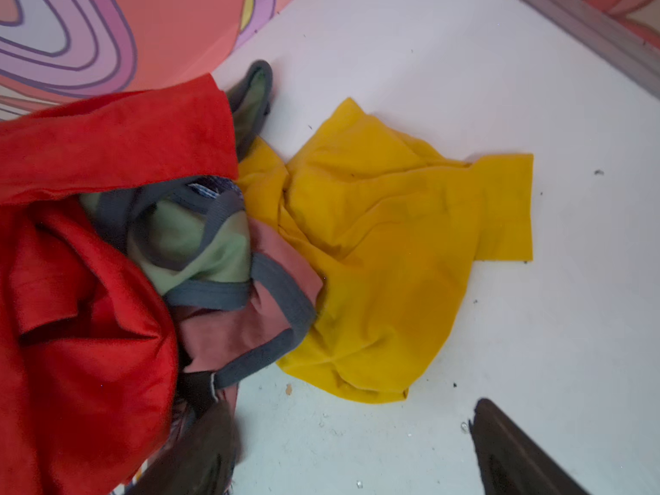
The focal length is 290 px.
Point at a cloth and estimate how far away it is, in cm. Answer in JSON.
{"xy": [389, 244], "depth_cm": 18.5}
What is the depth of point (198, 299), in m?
0.186
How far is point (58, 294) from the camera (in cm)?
15.1
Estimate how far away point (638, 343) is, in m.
0.158
